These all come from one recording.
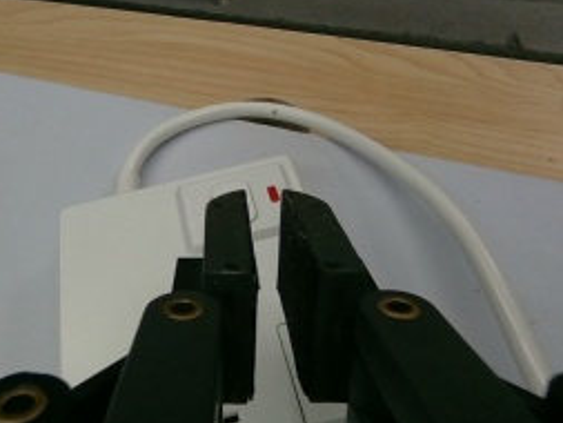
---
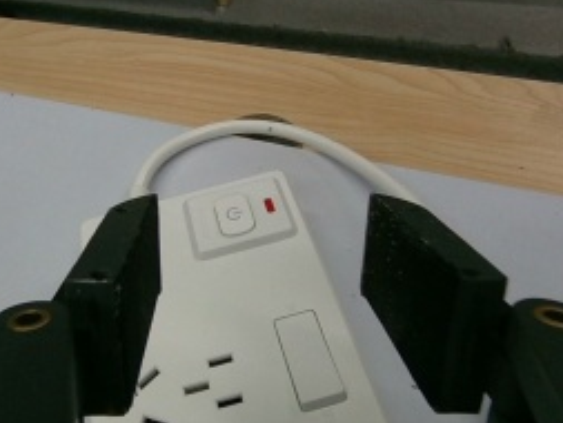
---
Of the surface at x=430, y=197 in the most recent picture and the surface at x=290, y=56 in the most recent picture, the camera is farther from the surface at x=290, y=56 in the most recent picture.
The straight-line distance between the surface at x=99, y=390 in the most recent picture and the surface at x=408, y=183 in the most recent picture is 6.9 inches.
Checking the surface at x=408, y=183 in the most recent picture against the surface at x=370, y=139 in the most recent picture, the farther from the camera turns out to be the surface at x=370, y=139 in the most recent picture.
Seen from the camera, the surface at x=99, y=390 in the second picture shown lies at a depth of 2.8 inches.
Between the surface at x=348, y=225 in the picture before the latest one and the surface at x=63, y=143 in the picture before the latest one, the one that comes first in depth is the surface at x=348, y=225 in the picture before the latest one.
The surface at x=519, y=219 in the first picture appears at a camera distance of 7.3 inches.
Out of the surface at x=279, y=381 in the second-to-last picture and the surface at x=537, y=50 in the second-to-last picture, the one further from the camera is the surface at x=537, y=50 in the second-to-last picture.
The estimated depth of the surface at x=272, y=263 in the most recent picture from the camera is 6.7 inches.
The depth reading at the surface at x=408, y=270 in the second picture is 3.6 inches.
